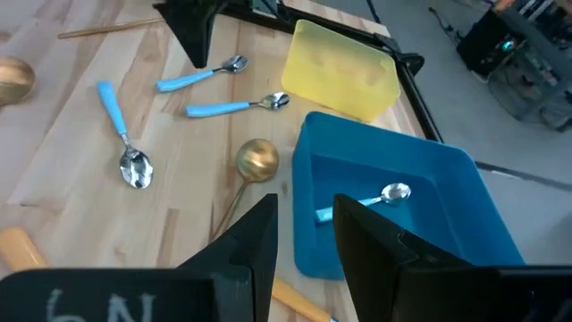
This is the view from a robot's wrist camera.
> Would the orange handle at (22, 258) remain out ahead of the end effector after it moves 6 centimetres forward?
yes
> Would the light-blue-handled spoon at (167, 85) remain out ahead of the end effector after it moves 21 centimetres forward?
yes
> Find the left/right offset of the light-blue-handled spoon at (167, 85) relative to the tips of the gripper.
left 16.4 centimetres
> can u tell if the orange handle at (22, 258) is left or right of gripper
left
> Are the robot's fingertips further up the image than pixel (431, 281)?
yes
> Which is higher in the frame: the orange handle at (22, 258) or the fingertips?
the fingertips
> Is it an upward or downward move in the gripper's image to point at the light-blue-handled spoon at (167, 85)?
up
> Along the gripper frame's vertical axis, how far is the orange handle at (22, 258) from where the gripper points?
down 9.7 centimetres
